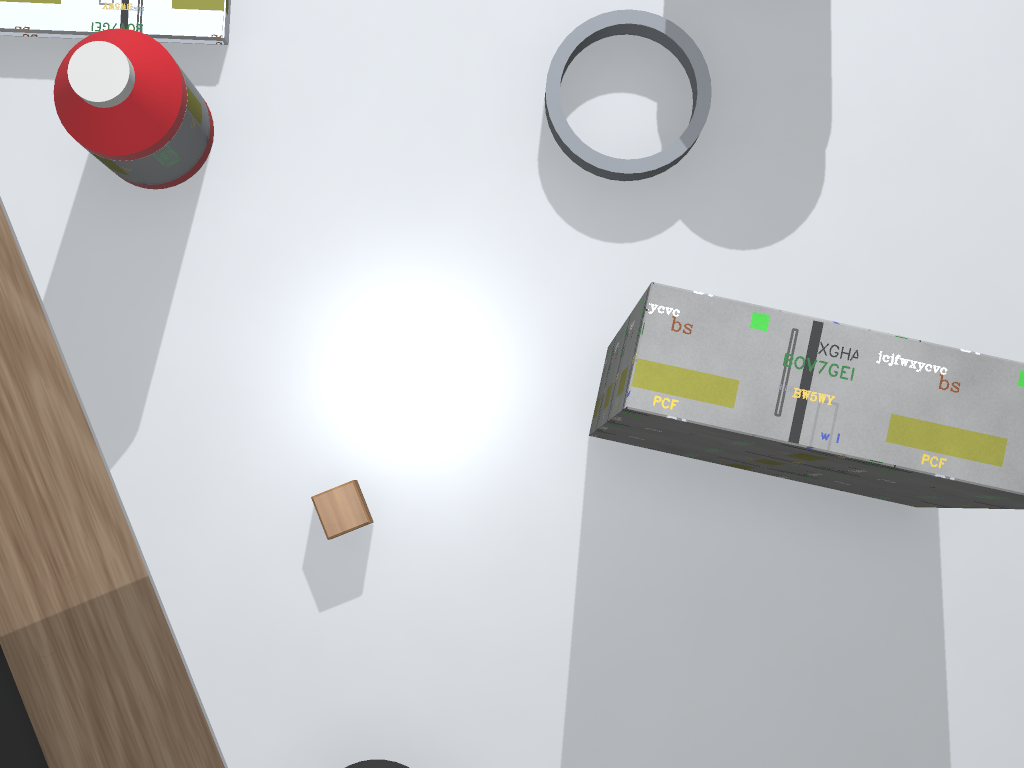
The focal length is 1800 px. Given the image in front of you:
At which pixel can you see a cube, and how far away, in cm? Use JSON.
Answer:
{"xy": [342, 509], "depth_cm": 97.8}

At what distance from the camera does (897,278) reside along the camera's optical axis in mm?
1012

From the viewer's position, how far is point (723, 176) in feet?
3.333

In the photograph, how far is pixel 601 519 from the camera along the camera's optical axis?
1003 millimetres

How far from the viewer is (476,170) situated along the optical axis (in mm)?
1016

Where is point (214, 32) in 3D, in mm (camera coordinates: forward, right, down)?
(1003, -166, -196)

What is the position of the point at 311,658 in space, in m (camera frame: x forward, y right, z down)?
(0.998, -0.111, 0.152)

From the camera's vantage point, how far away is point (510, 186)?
1015 mm

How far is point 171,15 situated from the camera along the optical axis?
3.291ft

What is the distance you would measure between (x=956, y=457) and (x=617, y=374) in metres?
0.177

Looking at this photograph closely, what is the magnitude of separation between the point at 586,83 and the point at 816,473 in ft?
0.913

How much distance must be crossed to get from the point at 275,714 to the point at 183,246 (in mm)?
266

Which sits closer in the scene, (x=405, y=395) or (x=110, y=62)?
(x=110, y=62)

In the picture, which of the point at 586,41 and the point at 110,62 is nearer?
the point at 110,62

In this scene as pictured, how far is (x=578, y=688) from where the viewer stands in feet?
3.272

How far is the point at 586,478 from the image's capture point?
3.296 ft

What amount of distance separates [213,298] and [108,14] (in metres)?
0.168

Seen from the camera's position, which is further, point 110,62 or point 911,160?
point 911,160
